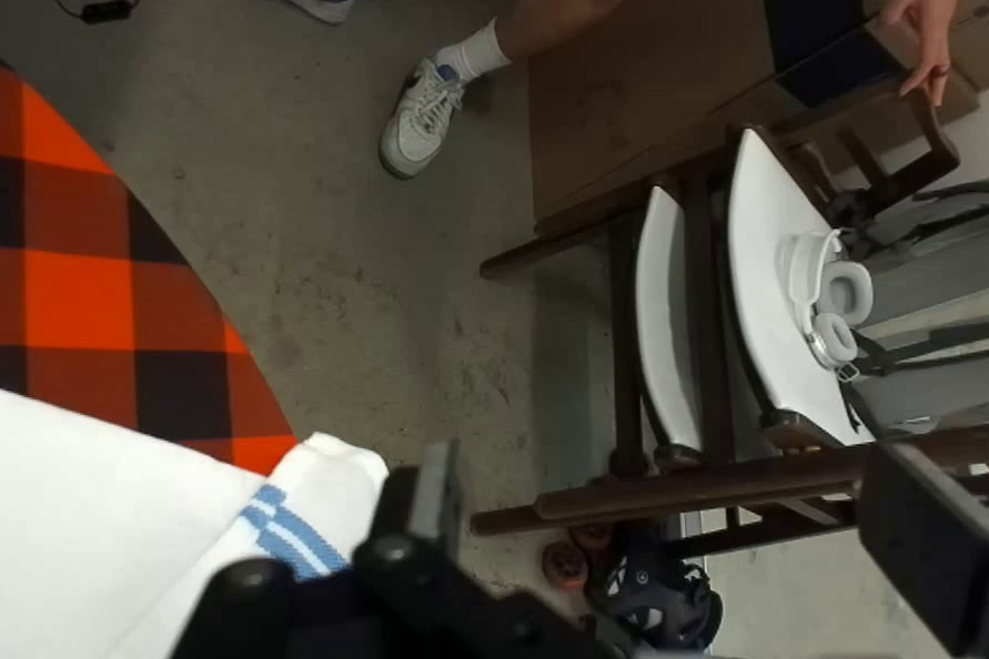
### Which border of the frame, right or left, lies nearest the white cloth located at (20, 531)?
left

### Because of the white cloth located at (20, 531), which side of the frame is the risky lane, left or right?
left

